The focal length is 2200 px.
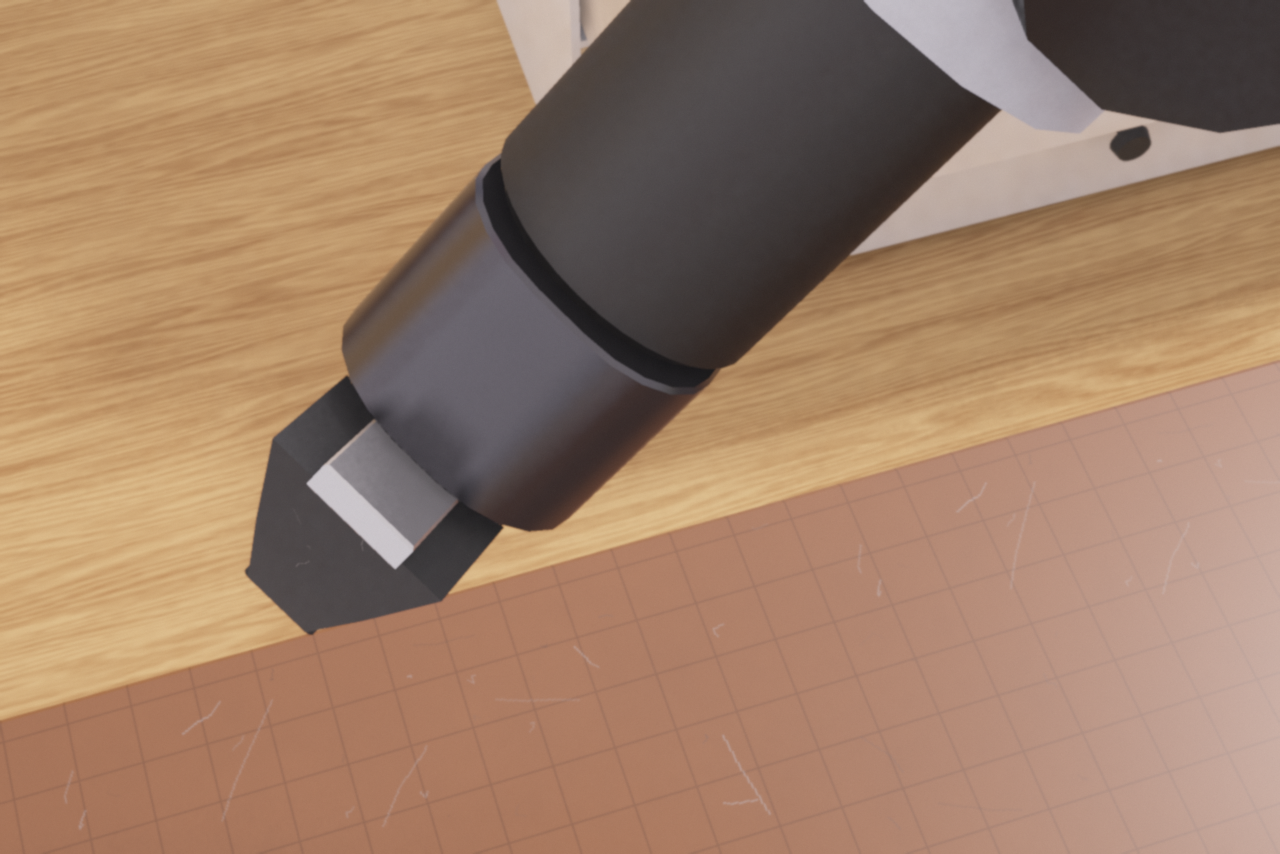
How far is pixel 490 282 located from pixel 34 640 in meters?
1.066

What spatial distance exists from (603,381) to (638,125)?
43mm

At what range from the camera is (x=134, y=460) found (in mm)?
1427

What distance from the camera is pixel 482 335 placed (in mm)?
366

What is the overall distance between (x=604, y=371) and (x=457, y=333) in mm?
26

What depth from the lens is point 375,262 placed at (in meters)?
1.512

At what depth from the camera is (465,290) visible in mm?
366

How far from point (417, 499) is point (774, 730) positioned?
8.97 inches

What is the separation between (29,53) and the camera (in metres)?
1.613

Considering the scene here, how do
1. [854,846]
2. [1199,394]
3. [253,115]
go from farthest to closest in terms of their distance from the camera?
[253,115] → [1199,394] → [854,846]

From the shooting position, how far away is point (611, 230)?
0.356m

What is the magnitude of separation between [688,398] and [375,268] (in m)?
1.155

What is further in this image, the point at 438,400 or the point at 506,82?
the point at 506,82

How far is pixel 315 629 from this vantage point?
16.05 inches

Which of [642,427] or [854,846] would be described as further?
[854,846]

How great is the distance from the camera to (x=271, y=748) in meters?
0.575

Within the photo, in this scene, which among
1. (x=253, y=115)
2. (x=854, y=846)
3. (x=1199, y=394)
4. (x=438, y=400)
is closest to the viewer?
(x=438, y=400)

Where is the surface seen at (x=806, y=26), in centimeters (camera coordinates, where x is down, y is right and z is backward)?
(-6.1, 2.5, -33.4)

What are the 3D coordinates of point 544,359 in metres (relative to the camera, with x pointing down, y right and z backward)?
(-0.011, -0.016, -0.364)

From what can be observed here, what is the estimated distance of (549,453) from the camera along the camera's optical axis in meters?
0.374

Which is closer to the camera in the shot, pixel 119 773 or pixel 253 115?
pixel 119 773

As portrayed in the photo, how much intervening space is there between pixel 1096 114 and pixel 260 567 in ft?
0.559

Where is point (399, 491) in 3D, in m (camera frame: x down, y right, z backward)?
(0.011, -0.041, -0.371)
